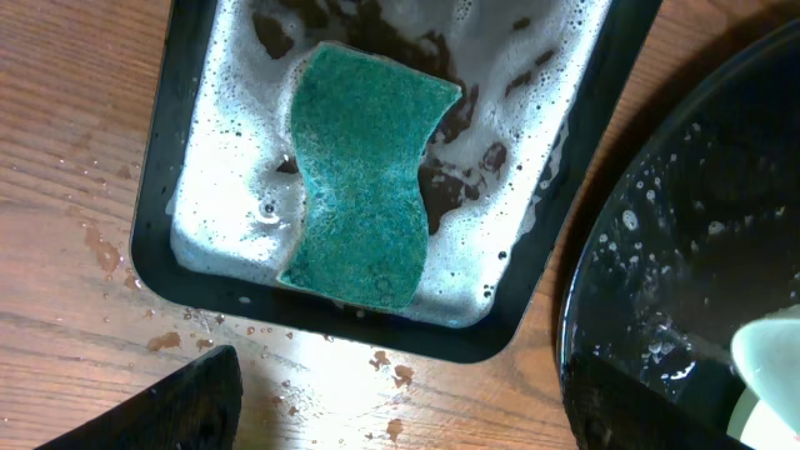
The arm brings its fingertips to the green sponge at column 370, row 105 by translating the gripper 1 centimeter to the left, 4 centimeters up and 11 centimeters forward.
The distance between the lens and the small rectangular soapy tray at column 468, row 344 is 22 centimeters.
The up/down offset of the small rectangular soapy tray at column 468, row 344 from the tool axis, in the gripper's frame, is 9 centimeters down.
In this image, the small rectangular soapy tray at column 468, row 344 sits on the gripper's right.
